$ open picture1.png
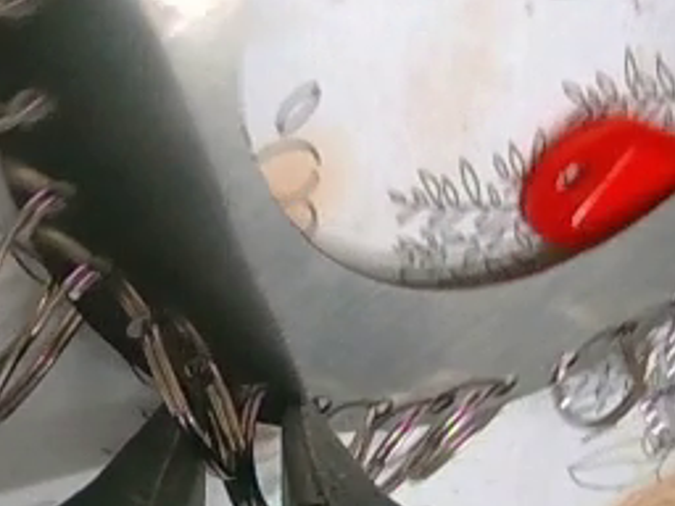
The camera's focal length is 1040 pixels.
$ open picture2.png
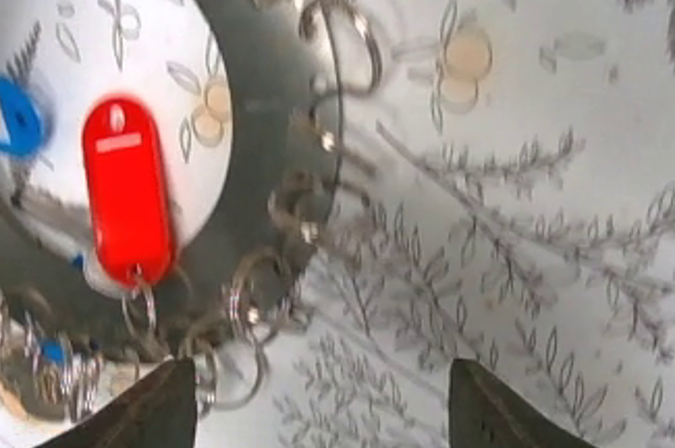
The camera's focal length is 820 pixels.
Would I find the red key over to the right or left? left
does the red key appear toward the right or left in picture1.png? right
